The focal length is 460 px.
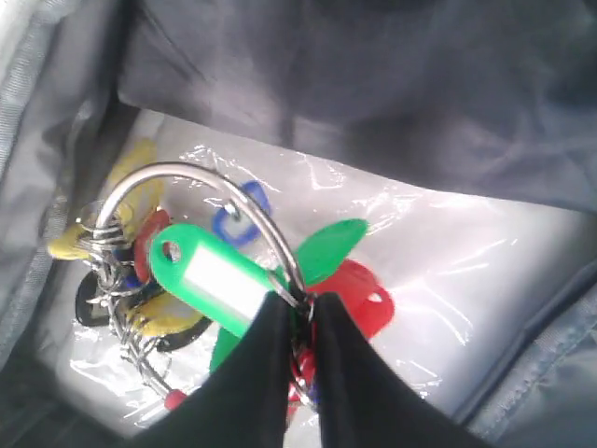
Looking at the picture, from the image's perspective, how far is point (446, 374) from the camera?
21.8cm

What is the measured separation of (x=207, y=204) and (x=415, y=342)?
4.81 inches

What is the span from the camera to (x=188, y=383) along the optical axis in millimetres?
256

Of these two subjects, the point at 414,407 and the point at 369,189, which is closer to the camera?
the point at 414,407

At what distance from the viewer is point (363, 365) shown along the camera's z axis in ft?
0.268

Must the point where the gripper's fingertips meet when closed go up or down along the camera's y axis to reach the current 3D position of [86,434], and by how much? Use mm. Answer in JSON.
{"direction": "down", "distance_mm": 98}

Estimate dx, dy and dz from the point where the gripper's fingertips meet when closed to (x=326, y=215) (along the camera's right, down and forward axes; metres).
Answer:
(0.013, -0.026, 0.107)

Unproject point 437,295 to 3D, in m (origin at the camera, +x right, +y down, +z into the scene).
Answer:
(0.066, 0.043, 0.217)

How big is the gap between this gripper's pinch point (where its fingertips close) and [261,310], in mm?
20

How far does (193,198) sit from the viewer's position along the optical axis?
0.234m

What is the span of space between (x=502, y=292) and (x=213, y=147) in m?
0.156

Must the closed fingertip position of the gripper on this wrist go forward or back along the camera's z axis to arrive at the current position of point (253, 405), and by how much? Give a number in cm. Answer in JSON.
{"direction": "back", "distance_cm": 5.0}

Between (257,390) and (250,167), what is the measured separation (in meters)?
0.167

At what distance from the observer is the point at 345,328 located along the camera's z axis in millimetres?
95

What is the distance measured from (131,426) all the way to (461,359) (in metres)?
0.186

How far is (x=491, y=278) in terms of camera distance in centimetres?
21.2

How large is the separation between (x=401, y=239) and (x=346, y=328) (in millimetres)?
131

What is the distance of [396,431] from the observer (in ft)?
0.204

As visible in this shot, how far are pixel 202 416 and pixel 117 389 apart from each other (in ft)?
0.753

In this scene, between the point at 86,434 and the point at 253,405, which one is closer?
the point at 253,405

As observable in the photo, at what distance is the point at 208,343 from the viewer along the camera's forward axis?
251 mm

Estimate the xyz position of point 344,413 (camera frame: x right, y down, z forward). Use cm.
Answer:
(0.7, 3.1, 6.8)

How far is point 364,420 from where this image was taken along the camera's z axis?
65mm

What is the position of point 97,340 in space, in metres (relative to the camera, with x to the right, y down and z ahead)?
(-0.113, 0.077, 0.263)

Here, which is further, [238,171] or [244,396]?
[238,171]
